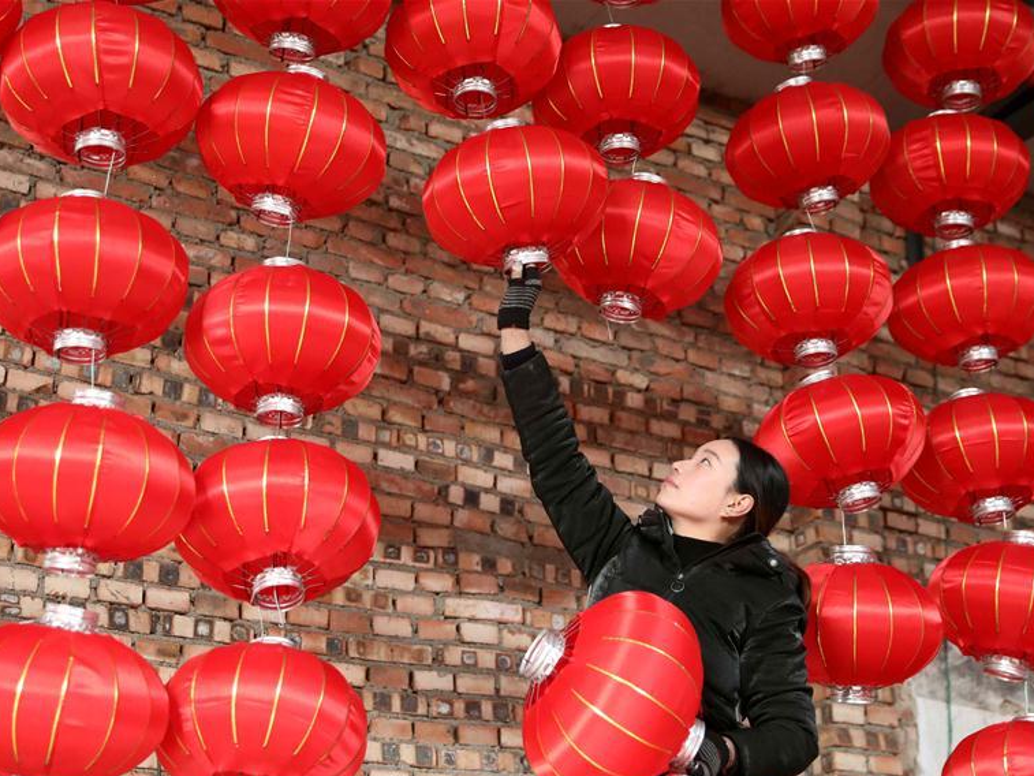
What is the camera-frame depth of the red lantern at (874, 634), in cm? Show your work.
Edges: (860, 545), (860, 703)
Actual span across the line of sight: about 33.4 cm
Span in pixels = 703 - 545 = 158 px
Focal length: about 1440 px
Distance = focal length * actual span / span in pixels = 1440 * 33.4 / 158 = 304.4 cm
